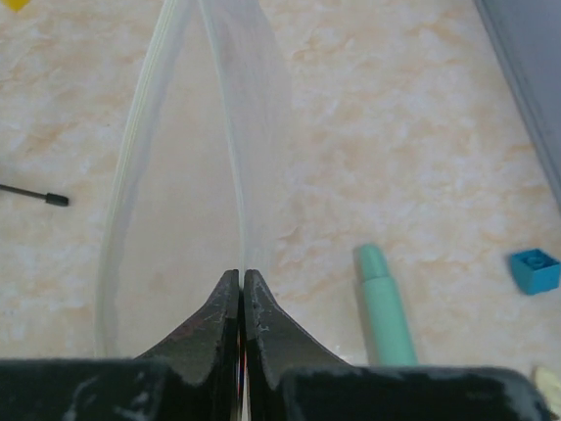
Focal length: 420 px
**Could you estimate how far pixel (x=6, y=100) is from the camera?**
0.458 meters.

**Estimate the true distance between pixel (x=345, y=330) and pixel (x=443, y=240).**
0.140 meters.

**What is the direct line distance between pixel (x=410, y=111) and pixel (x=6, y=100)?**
0.459 meters.

